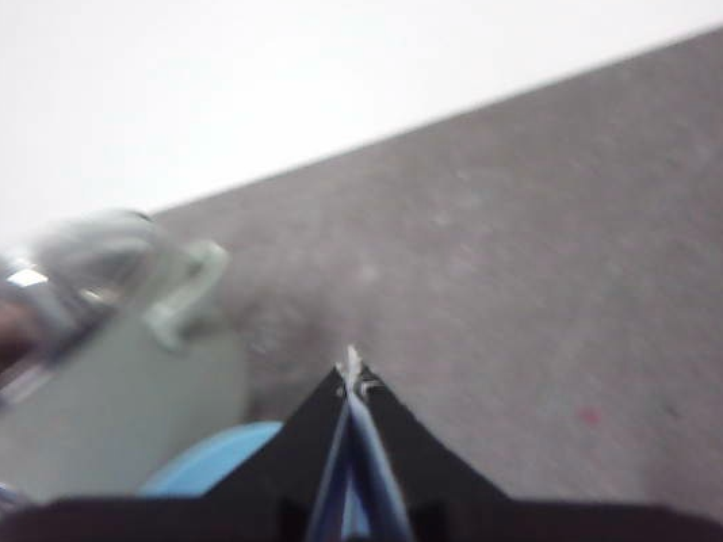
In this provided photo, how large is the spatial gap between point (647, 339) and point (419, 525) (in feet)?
1.016

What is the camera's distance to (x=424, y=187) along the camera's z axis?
0.628m

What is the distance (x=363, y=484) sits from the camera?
10.7 centimetres

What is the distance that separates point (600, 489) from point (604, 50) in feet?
1.860

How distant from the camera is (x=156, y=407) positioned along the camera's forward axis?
1.036ft

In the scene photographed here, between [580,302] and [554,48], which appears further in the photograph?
[554,48]

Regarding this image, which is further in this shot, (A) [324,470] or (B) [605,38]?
(B) [605,38]

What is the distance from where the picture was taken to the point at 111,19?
759 mm

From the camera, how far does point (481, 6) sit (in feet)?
2.260

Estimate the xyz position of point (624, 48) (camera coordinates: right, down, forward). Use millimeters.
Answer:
(295, -250, 690)

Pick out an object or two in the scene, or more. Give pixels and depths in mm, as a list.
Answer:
- bowl (211, 461): 318 mm
- steamer (72, 386): 285 mm

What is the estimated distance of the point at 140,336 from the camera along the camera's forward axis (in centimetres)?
31.3

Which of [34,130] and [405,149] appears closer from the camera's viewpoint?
[405,149]

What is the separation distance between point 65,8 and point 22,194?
1.040 feet

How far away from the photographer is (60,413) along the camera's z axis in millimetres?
282

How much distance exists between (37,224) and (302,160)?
1.526ft

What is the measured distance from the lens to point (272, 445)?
93 millimetres

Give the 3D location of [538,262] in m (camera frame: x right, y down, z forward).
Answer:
(0.127, -0.006, 0.441)
